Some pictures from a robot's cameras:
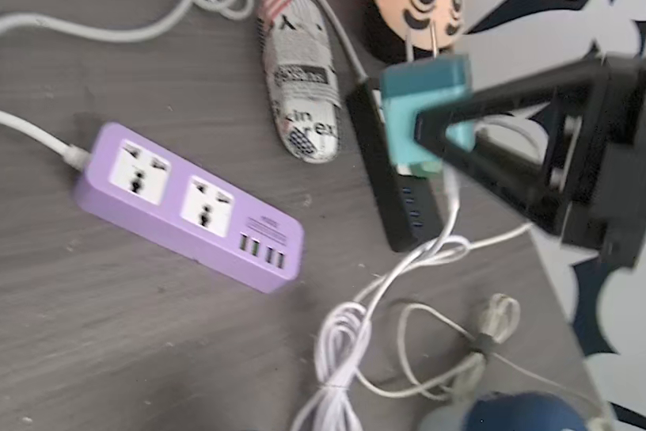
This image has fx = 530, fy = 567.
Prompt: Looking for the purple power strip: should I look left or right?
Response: left

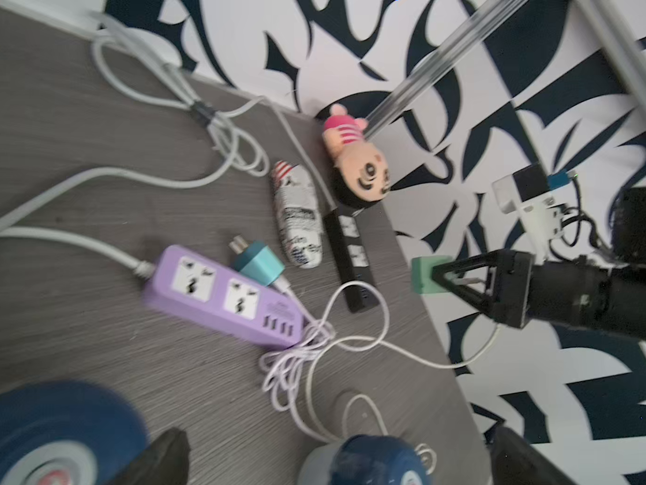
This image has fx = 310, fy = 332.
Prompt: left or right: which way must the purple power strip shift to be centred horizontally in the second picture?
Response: right

